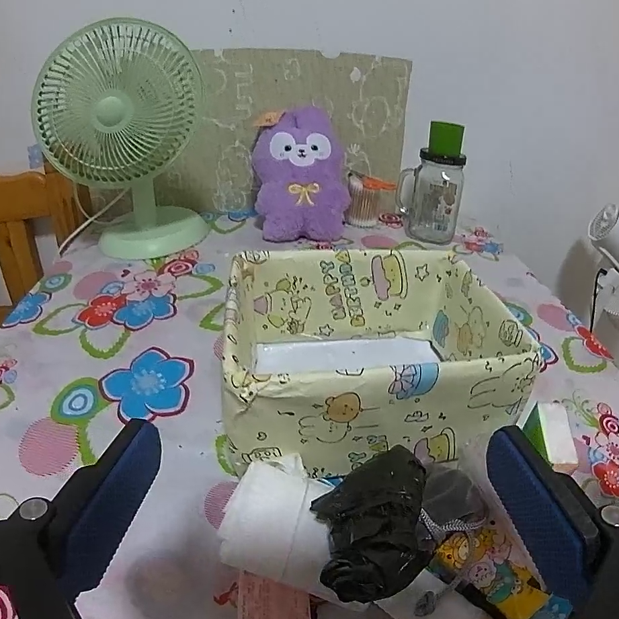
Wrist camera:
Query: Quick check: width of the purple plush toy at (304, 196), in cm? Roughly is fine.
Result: ~13 cm
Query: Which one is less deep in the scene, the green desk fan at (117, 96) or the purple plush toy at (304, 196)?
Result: The green desk fan
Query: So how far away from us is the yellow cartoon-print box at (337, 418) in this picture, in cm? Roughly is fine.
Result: ~22 cm
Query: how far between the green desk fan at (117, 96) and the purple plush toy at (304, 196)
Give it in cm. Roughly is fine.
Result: ~29 cm
